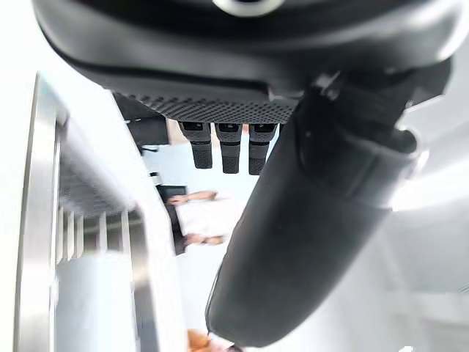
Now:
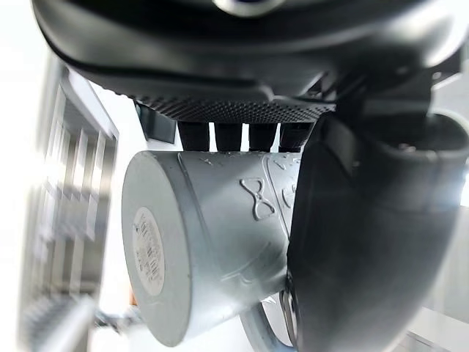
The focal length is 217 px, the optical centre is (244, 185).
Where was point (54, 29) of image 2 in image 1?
on the gripper
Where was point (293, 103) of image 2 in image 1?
on the gripper
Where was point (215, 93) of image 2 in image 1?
on the gripper
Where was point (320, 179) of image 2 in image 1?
moved
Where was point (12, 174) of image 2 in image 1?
out of view
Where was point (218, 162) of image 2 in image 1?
moved
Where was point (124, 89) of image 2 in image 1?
on the gripper
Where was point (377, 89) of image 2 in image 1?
on the gripper
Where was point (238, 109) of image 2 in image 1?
on the gripper
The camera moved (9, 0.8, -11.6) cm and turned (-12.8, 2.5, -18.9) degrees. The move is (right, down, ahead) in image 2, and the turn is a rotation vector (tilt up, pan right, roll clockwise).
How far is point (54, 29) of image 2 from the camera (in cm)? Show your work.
Match in image 1: it moves with the camera, so can't triangulate
Depth ≈ 4.1 cm
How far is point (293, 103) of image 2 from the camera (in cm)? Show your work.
Match in image 1: it moves with the camera, so can't triangulate
Depth ≈ 6.1 cm
